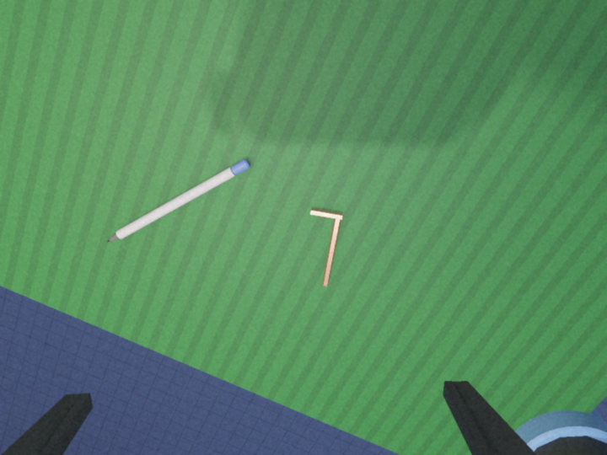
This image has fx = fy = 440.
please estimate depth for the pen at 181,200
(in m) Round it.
0.32 metres

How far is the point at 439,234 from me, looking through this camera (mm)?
318 millimetres

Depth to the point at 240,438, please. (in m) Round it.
1.29 metres

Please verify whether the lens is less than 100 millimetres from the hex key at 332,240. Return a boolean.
False

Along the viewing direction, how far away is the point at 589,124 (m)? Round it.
0.28 metres

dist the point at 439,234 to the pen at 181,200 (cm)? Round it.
19 centimetres

